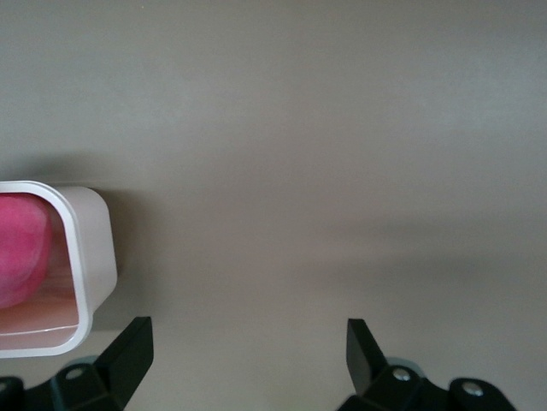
Forward distance along the approach axis, fingertips to the hot-pink toy located at [21, 248]?
about 27.5 cm

What is the lateral distance, with direction, from the gripper tips to the hot-pink toy located at [21, 248]?
32.6 cm to the left

